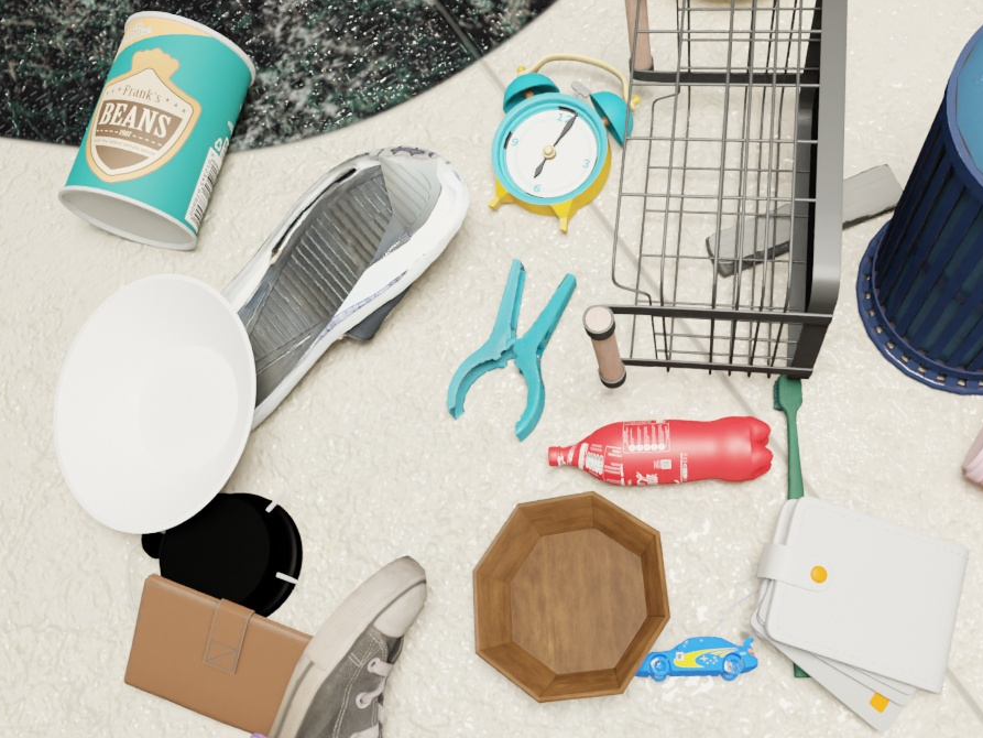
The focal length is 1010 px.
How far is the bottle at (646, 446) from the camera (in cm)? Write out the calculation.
Edges: (548, 460), (772, 452)
Real size across the view ≈ 14.4 cm
Size in pixels = √((772 - 548)² + (460 - 452)²) = 224 px
Distance = focal length × real size / size in pixels = 1010 × 14.4 / 224 = 64.9 cm
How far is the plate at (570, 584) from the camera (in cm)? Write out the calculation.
Edges: (570, 495), (570, 699)
Real size across the view ≈ 12.7 cm
Size in pixels = 699 - 495 = 204 px
Distance = focal length × real size / size in pixels = 1010 × 12.7 / 204 = 62.9 cm
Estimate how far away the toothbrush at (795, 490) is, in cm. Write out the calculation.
Edges: (788, 376), (794, 675)
Real size across the view ≈ 18.8 cm
Size in pixels = √((794 - 788)² + (675 - 376)²) = 299 px
Distance = focal length × real size / size in pixels = 1010 × 18.8 / 299 = 63.5 cm
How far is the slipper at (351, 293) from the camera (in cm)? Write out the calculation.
Edges: (458, 175), (252, 426)
Real size across the view ≈ 23.0 cm
Size in pixels = √((458 - 252)² + (426 - 175)²) = 325 px
Distance = focal length × real size / size in pixels = 1010 × 23.0 / 325 = 71.5 cm
